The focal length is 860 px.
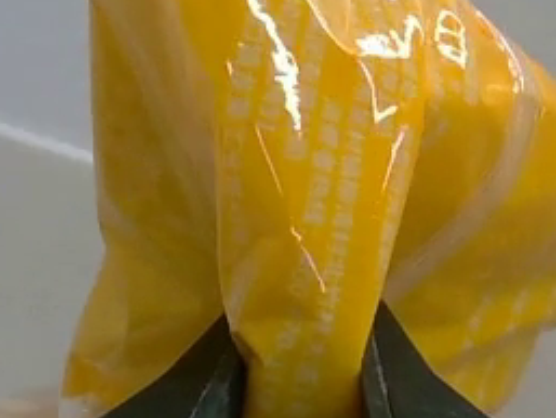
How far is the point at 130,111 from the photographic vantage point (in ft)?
0.49

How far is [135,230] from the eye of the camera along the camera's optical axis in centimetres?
15.9

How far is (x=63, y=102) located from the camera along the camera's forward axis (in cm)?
61.8

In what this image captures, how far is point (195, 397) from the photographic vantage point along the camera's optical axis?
10.0 centimetres

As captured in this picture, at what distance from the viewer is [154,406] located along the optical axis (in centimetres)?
9.8

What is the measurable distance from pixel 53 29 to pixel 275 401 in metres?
0.54

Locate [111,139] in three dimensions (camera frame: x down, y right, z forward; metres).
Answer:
(-0.012, -0.029, 0.154)

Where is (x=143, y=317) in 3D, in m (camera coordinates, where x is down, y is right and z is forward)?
(0.020, -0.025, 0.164)

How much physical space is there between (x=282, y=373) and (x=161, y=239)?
2.10 inches

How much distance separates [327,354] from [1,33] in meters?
0.56

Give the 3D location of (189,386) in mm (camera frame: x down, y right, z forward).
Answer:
(21, -10, 103)

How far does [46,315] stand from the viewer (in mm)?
636

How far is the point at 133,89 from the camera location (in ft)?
0.48

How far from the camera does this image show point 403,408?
0.308 ft

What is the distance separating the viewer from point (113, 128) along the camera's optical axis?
0.15 m
